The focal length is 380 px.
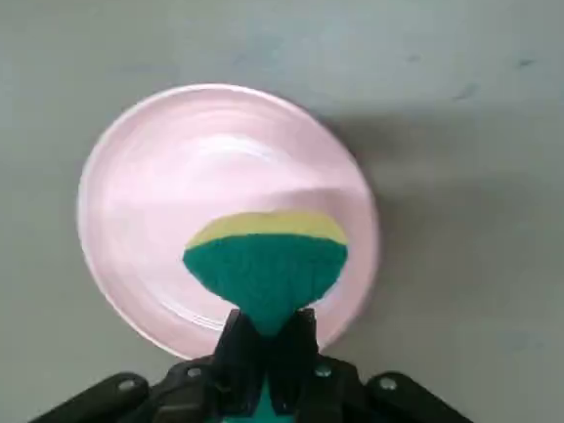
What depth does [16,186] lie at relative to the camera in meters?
0.292

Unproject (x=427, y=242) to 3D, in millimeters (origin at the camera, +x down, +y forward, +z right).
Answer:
(21, 250, 98)

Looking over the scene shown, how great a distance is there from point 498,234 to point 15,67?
13.57 inches

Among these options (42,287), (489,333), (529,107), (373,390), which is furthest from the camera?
(42,287)

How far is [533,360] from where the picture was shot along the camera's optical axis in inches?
10.35

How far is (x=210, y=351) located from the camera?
283 millimetres

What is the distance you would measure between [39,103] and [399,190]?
25.5cm

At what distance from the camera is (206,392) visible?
0.096 m

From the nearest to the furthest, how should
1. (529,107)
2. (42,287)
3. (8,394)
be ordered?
(529,107) → (42,287) → (8,394)

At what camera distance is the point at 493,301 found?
10.02 inches

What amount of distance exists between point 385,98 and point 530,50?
0.274ft

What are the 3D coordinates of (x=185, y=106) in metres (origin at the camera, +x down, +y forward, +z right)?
(-0.065, 0.237, -0.060)

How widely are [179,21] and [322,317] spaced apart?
8.43 inches

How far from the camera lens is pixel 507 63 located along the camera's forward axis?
0.693ft

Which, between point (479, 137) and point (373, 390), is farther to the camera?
point (479, 137)

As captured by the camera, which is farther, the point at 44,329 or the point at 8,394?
the point at 8,394

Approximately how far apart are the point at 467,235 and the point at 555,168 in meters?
0.065

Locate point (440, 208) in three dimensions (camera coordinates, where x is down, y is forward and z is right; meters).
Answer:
(-0.002, 0.242, 0.103)

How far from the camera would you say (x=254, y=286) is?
136mm

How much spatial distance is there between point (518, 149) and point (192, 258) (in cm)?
20.3

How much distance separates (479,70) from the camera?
0.215m

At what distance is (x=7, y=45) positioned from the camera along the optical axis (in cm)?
26.1
